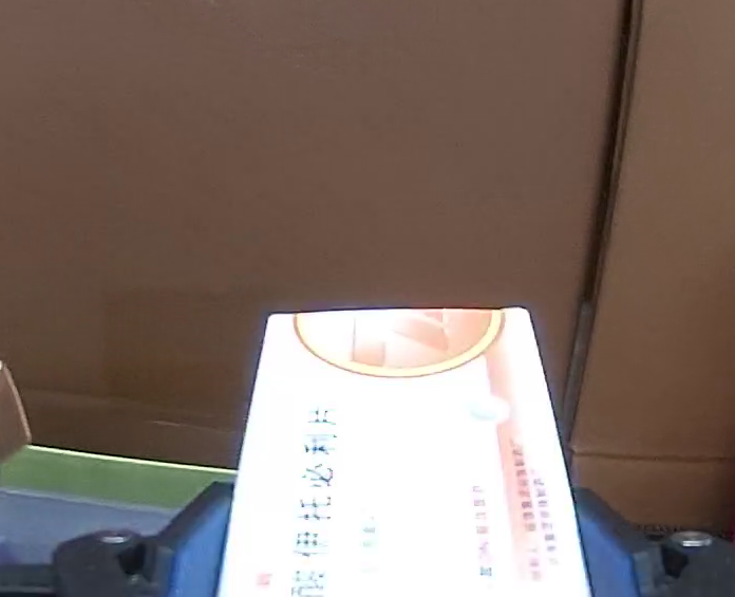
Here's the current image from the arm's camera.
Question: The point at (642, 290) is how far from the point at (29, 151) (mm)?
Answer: 248

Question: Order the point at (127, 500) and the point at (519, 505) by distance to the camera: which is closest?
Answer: point at (519, 505)

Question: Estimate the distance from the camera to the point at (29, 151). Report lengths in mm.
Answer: 282

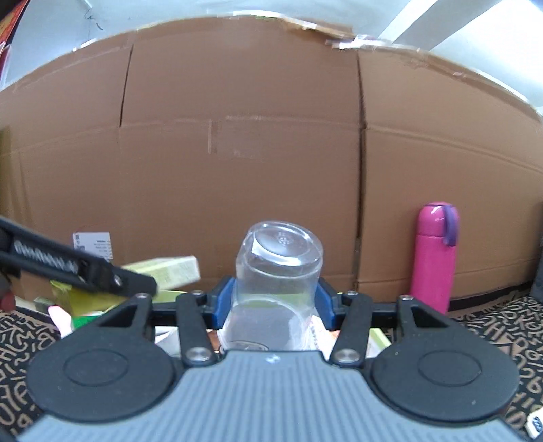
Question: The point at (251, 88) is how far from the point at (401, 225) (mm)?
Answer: 279

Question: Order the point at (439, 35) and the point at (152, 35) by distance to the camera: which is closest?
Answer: point at (152, 35)

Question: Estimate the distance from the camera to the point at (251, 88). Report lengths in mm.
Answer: 295

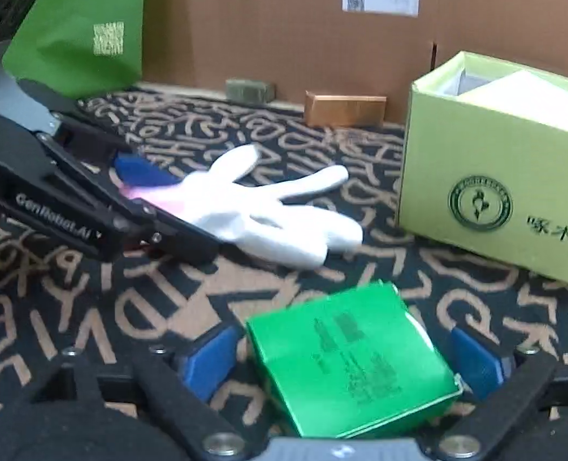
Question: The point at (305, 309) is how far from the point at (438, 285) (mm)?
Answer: 89

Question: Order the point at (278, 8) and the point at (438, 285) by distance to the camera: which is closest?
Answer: point at (438, 285)

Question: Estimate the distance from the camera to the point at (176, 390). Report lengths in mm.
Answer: 74

